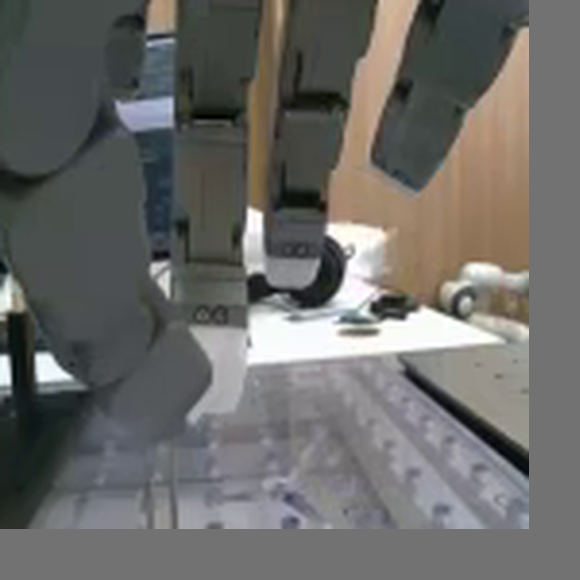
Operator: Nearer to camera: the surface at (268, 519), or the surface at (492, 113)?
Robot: the surface at (268, 519)
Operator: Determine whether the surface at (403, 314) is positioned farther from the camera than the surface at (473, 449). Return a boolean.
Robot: true
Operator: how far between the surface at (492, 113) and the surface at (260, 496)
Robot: 2764 mm
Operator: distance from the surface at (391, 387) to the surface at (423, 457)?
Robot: 81 mm
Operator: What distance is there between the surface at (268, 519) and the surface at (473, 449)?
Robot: 93 mm
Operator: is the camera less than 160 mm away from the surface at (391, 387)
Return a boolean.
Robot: false
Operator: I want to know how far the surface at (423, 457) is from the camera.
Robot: 216 mm
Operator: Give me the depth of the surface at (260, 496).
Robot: 190 mm
